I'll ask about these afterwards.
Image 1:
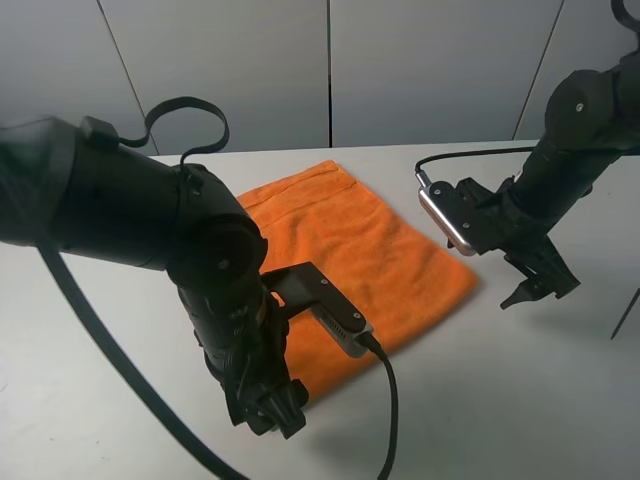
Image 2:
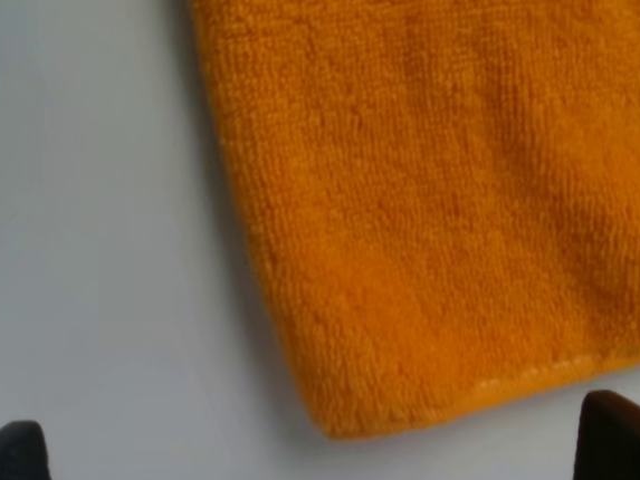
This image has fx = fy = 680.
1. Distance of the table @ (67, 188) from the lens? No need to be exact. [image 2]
Roughly 148 millimetres from the viewpoint.
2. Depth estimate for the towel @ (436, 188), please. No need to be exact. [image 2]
About 154 millimetres from the camera.
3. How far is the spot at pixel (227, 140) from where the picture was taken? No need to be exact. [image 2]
About 143 millimetres from the camera.
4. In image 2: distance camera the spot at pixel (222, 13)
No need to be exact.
134 millimetres from the camera.
